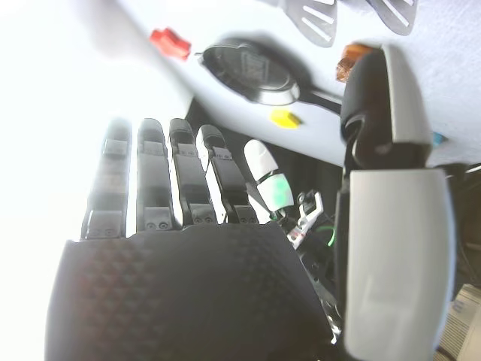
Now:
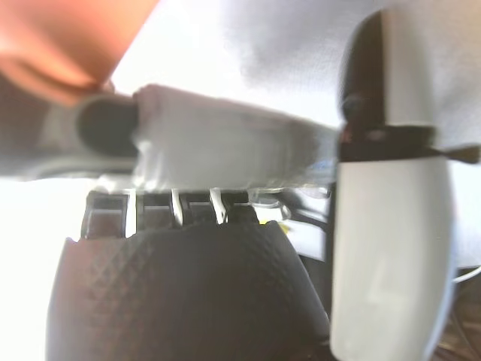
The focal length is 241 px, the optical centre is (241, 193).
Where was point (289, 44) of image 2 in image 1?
out of view
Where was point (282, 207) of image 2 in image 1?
[294, 87]
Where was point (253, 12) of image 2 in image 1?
out of view
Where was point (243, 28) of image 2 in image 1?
out of view
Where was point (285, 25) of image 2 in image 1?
out of view
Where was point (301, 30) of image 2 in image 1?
out of view
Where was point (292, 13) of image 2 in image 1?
out of view
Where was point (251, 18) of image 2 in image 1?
out of view
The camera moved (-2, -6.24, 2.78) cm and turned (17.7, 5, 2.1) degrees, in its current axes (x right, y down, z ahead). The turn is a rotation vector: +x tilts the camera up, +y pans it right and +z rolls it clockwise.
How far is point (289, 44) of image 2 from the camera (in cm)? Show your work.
Same point in image 1: out of view, so can't triangulate
Depth ≈ 13.7 cm
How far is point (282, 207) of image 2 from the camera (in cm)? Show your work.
Same point in image 1: (294, 87)
Lens distortion: small
Without the rotation = (294, 87) rotated by (-17.7, -5, -2.1) degrees = (267, 167)
Shift in y = 167 - 207 = -40 px
Pixels from centre = 167 - 193 = -26 px
Depth = (focal length * move down - pixels from centre * move ahead) / shift = (241 * (-6.24) - (-26) * 2.78) / (-40) = (-1503.84 - (-72.28)) / (-40) = -1431.56 / (-40) = 35.8 cm
